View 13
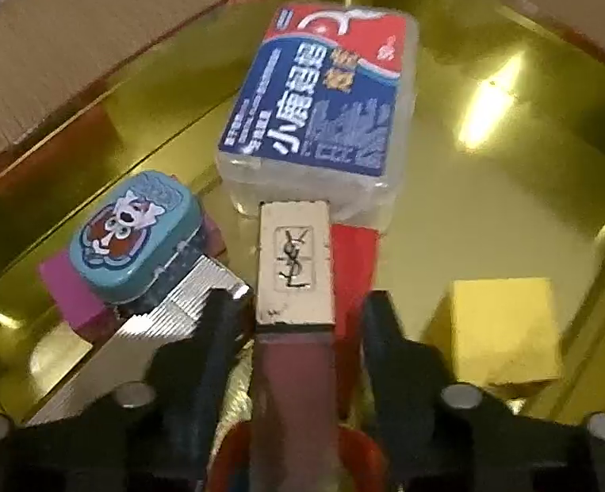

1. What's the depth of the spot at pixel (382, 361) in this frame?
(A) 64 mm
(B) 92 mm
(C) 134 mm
B
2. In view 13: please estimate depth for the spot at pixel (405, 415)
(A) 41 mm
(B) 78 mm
B
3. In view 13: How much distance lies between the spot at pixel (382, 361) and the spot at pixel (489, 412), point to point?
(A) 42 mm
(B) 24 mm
B
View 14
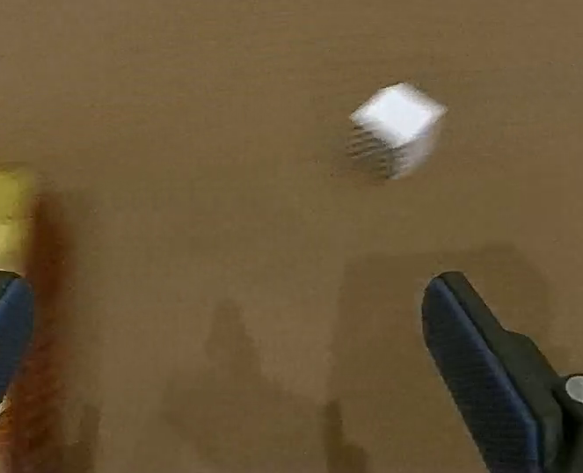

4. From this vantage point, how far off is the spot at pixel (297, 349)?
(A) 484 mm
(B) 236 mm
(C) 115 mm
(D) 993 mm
B
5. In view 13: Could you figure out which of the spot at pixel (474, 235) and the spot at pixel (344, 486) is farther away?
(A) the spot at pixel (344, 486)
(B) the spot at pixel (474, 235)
B
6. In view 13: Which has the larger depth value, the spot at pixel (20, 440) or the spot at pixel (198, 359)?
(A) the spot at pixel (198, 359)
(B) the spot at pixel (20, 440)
A
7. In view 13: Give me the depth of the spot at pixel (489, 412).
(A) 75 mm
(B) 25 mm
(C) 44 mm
A
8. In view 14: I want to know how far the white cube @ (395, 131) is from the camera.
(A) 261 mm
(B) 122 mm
A
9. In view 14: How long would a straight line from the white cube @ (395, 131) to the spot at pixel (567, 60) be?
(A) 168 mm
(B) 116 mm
A
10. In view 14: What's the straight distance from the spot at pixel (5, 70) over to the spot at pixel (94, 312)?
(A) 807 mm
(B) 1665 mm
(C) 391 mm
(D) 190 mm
D
